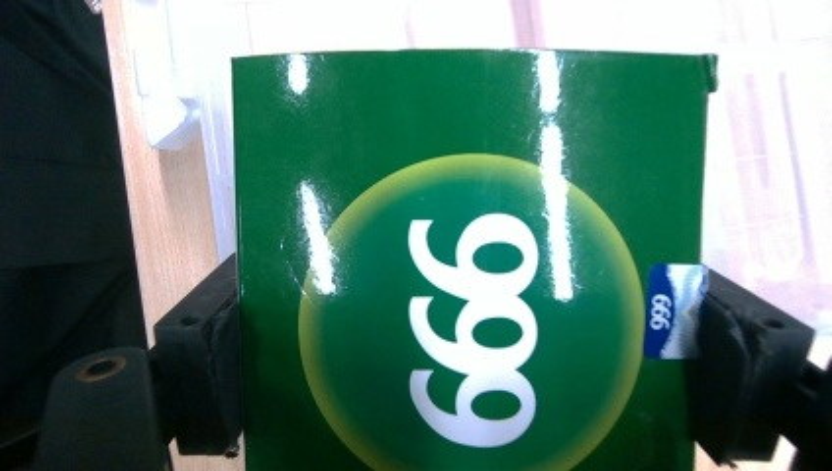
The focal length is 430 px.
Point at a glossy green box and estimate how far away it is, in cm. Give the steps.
Position in the image: (469, 181)
Opposite edges: (240, 261), (697, 261)
Span in pixels = 697 - 240 = 457 px
True span ≈ 7.7 cm
Distance from the camera = focal length * true span / span in pixels = 430 * 7.7 / 457 = 7.2 cm
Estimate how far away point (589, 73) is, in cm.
6.7
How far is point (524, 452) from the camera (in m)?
0.072
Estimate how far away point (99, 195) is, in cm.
24.7
